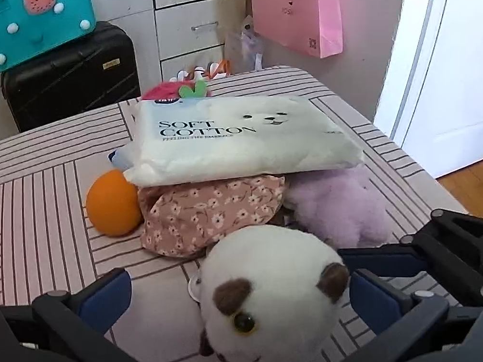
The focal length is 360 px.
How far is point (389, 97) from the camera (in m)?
0.804
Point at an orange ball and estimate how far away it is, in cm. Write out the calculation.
Position in the image: (113, 210)
Edges: (92, 184), (136, 228)
Size in the image = √((136 - 92)² + (228 - 184)²) = 62 px
True size ≈ 4.1 cm
Depth = focal length × true size / size in the image = 360 × 4.1 / 62 = 23.8 cm
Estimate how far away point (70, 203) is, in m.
0.257
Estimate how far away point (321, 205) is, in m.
0.217
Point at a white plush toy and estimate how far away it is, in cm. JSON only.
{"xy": [273, 286], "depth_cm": 13.4}
